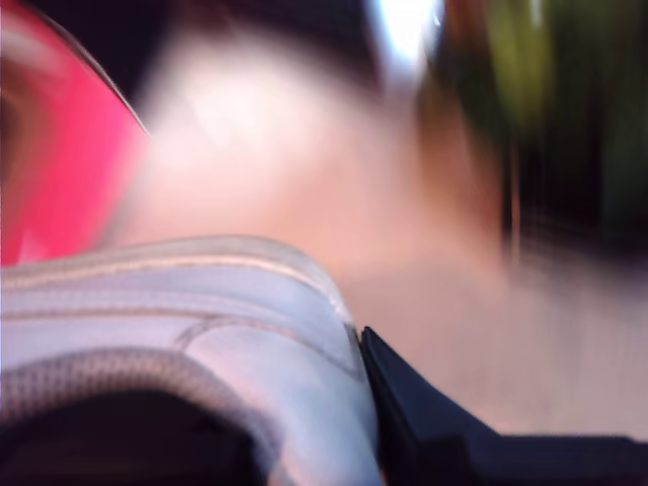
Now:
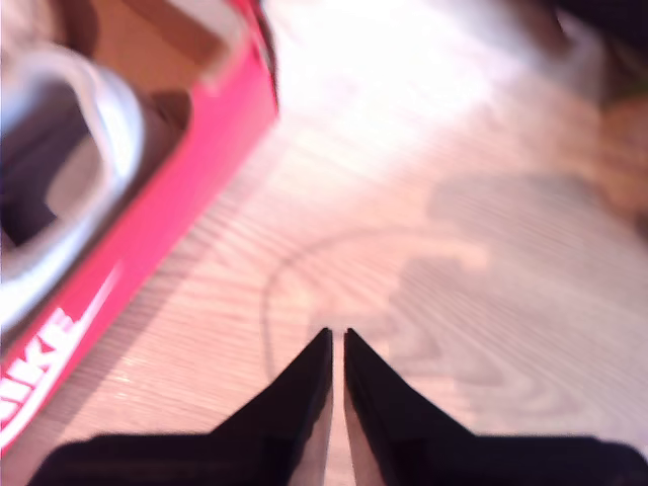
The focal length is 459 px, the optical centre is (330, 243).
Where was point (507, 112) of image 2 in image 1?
[359, 163]
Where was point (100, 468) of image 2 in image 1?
on the gripper
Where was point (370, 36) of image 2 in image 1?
[255, 127]
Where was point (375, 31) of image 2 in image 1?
[258, 124]
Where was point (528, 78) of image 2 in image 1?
[371, 137]
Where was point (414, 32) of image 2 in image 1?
[286, 120]
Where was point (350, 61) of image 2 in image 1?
[243, 145]
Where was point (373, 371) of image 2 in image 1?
on the gripper
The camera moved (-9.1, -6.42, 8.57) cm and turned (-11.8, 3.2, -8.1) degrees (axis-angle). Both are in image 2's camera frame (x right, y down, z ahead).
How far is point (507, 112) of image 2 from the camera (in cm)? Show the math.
Same point in image 1: (359, 163)
Lens distortion: small
Without the rotation = (359, 163) rotated by (11.8, -3.2, 8.1) degrees = (353, 65)
Parallax in x = 353 − 507 = -154 px
Pixels from centre = 353 − 330 = 23 px
Depth = (focal length × move right − pixels from centre × move ahead) ÷ parallax = (459 × (-9.1) − 23 × 8.57) ÷ (-154) = (-4176.9 − 197.11) ÷ (-154) = -4374.01 ÷ (-154) = 28.4 cm
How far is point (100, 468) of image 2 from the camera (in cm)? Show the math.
Same point in image 1: it moves with the camera, so can't triangulate
Estimated depth ≈ 5.3 cm
